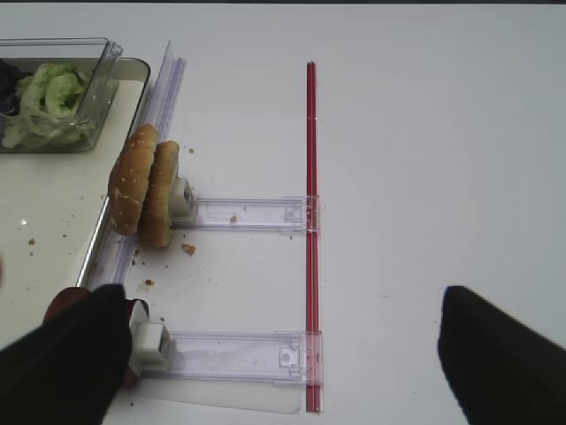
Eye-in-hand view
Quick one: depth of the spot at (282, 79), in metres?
~0.522 m
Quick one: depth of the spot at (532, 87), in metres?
~0.506 m
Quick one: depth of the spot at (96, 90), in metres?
~0.457 m
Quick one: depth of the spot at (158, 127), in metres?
~0.476 m
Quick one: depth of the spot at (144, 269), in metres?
~0.373 m
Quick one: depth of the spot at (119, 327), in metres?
~0.113 m
